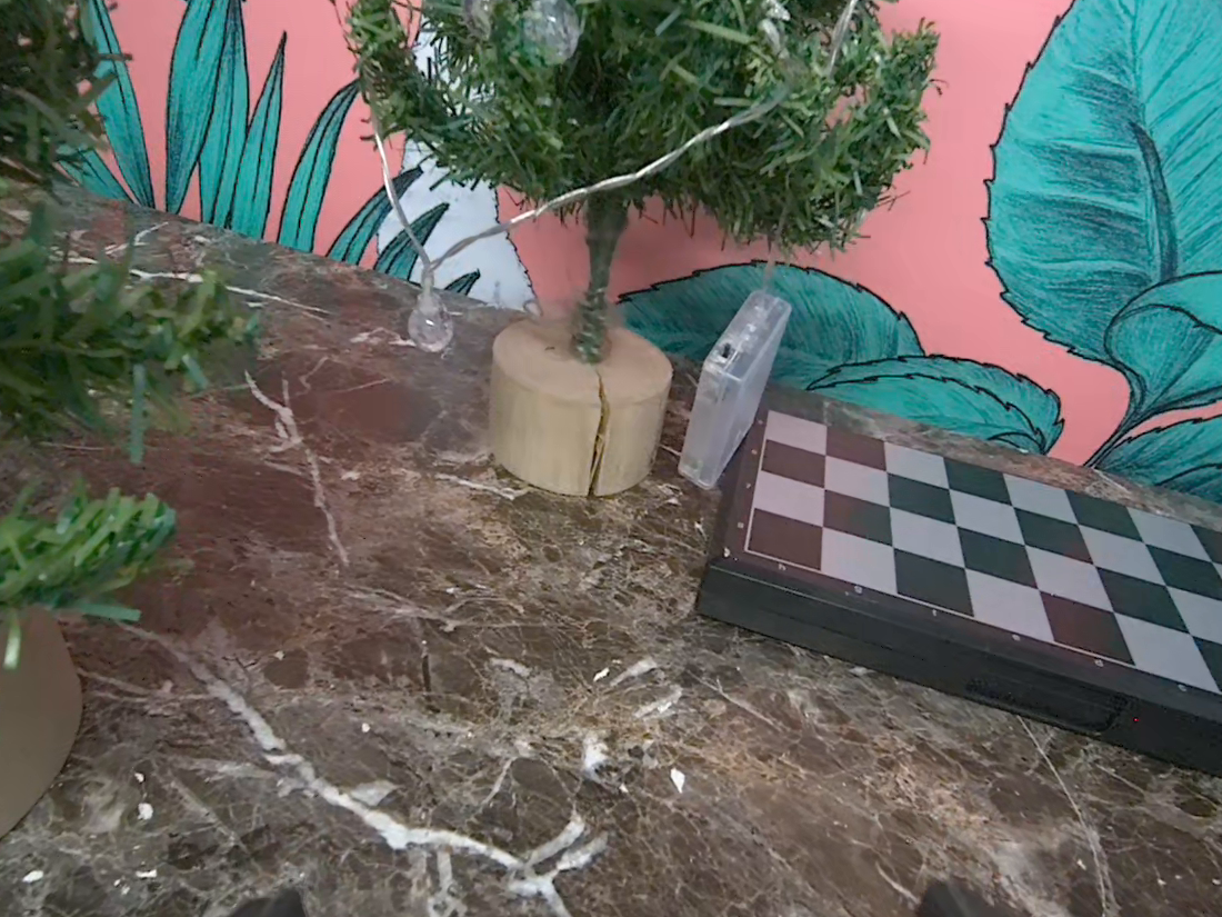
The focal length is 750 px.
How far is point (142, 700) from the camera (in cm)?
25.2
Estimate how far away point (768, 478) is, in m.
0.363
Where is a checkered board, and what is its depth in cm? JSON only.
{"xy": [1137, 626], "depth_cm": 31.9}
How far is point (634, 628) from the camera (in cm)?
31.4
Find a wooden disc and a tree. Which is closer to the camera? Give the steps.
Wooden disc: at (574, 418), depth ≈ 35.8 cm
Tree: at (700, 6), depth ≈ 21.1 cm
Compare the depths: 21.1 < 35.8
Closer: tree
